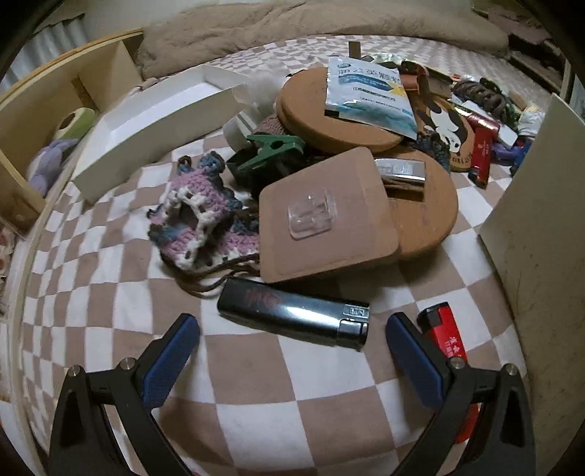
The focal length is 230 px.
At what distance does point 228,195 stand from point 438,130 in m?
0.21

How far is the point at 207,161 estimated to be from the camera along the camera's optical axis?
12.8 cm

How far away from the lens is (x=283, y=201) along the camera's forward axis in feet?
0.42

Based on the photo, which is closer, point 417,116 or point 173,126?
point 417,116

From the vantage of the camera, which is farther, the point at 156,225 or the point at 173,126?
the point at 173,126

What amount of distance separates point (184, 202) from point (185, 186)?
1.0 centimetres

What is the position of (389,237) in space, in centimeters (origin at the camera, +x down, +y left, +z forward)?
(-0.6, -4.3, 9.2)

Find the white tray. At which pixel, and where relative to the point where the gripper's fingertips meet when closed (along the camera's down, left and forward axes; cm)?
[146, 120], offset (-29.8, 29.1, 19.7)

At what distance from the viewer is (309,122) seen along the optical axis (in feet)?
0.42

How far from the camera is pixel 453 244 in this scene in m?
0.13

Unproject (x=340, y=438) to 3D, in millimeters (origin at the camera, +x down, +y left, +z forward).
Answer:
(90, -24, 78)

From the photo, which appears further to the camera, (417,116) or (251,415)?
(417,116)

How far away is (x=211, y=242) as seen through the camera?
0.14 metres

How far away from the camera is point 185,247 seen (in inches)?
4.86

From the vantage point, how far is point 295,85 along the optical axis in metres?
0.14

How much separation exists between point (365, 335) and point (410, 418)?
54 mm

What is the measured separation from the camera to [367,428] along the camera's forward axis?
79mm

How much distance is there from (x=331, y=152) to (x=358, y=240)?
69mm

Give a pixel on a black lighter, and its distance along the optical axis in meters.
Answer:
(292, 311), 0.109 meters
